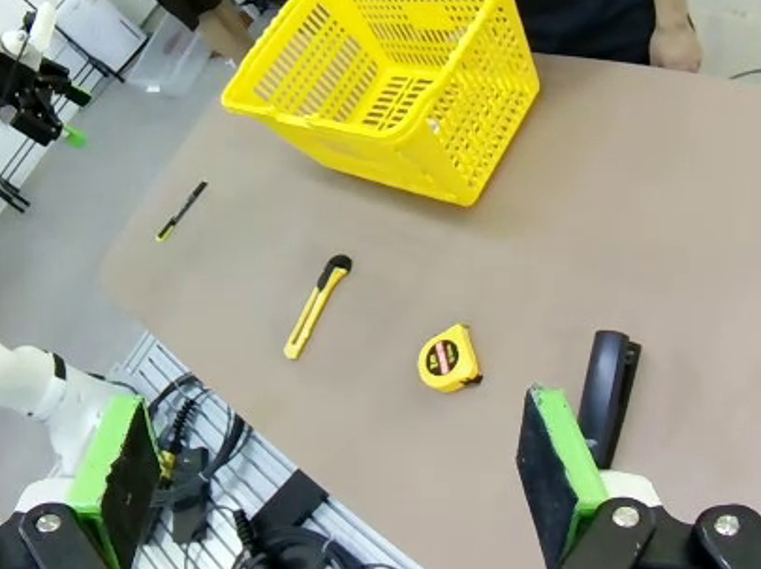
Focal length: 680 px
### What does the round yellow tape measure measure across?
6.2 centimeters.

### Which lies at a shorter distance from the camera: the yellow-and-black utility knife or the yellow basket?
The yellow-and-black utility knife.

